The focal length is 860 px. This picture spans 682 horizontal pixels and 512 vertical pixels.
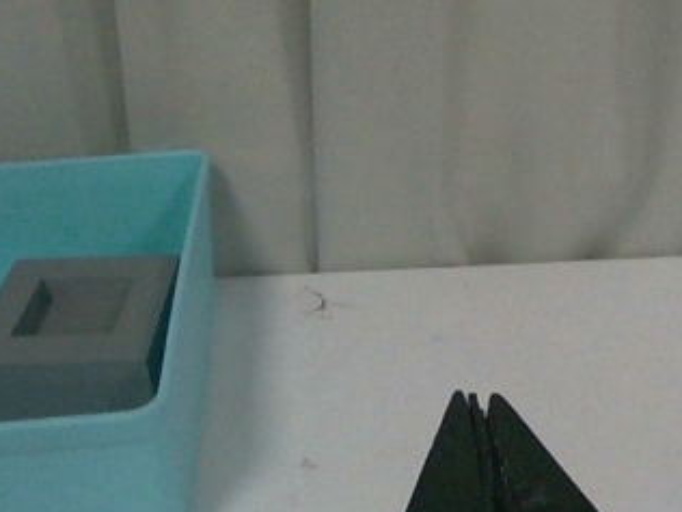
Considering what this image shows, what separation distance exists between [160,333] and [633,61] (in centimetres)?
32.7

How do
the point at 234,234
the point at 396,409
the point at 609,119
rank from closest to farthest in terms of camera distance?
the point at 396,409, the point at 609,119, the point at 234,234

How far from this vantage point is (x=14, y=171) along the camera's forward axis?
53.1 centimetres

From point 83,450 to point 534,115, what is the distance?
34.0 centimetres

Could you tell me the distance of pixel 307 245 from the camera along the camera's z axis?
0.596 m

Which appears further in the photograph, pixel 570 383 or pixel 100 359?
pixel 570 383

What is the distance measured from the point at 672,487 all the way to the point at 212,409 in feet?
0.819

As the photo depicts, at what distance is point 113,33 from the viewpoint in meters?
0.507

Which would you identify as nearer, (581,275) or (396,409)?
(396,409)

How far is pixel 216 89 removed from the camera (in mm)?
519

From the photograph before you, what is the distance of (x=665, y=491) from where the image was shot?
1.411ft

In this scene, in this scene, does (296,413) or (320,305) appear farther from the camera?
(320,305)

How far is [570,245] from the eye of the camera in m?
0.604

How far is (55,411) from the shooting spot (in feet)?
1.355

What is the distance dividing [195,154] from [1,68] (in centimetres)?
12.2

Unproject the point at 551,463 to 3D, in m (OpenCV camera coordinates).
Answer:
(0.021, 0.020, 0.085)

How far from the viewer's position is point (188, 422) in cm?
41.9

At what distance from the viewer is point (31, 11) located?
18.98 inches

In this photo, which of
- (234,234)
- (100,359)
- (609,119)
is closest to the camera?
(100,359)

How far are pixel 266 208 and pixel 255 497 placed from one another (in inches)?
8.08

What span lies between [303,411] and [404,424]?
58mm

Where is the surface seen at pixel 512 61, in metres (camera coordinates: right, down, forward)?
(0.105, -0.119, 0.519)

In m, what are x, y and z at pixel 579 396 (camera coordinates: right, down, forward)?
(0.136, 0.080, 0.489)
